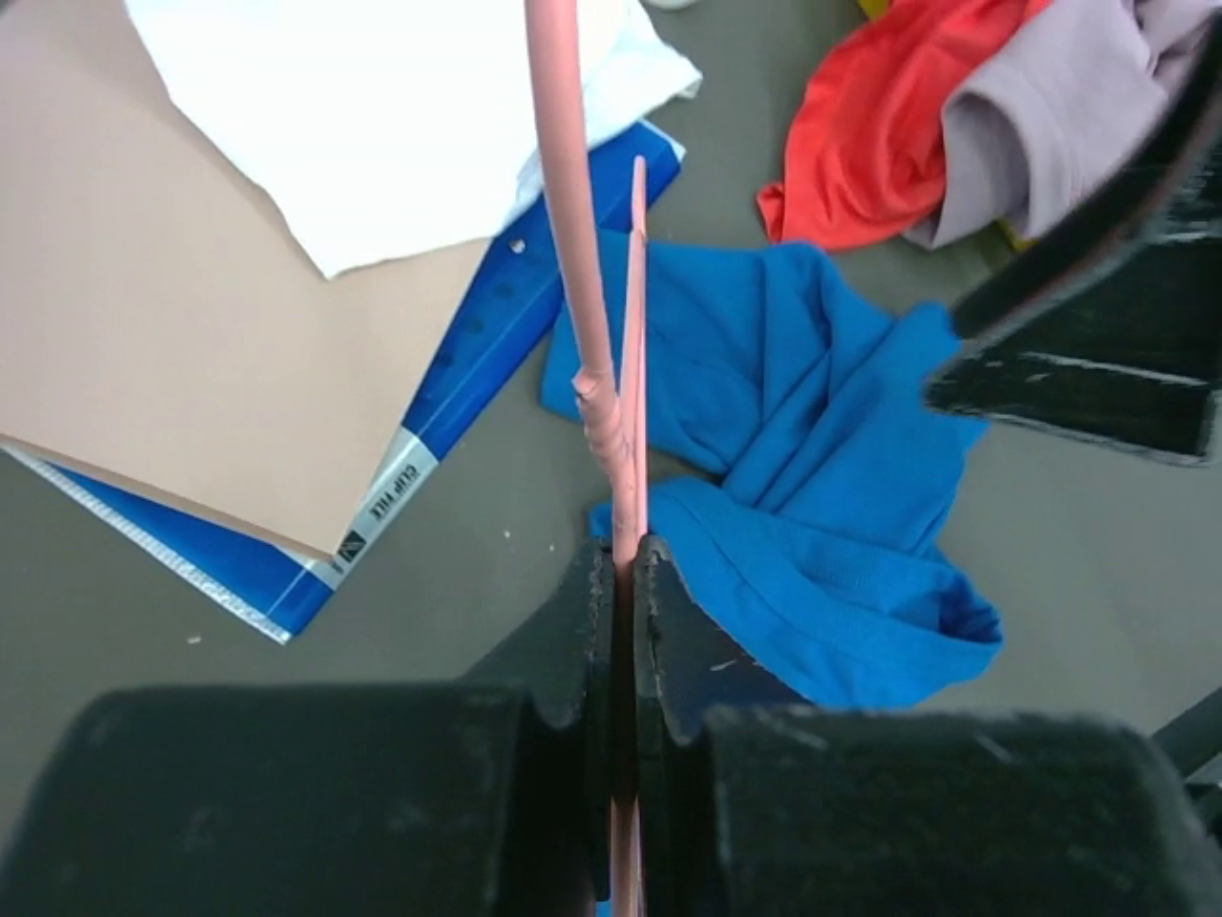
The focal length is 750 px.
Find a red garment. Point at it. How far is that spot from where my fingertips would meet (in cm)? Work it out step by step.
Where the fingertips would meet: pixel (625, 556), depth ~ 14.9 cm
Red garment: pixel (863, 148), depth ~ 43.2 cm
Ahead = object depth - fingertip depth = 43.2 - 14.9 = 28.3 cm
Right of the fingertips ~ 14.1 cm
Down from the fingertips ~ -20.1 cm
Total distance = sqrt(ahead**2 + right**2 + down**2) = sqrt(28.3**2 + 14.1**2 + (-20.1)**2) = 37.5 cm
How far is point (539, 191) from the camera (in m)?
0.368
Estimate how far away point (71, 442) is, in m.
0.264
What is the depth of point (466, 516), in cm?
33.3
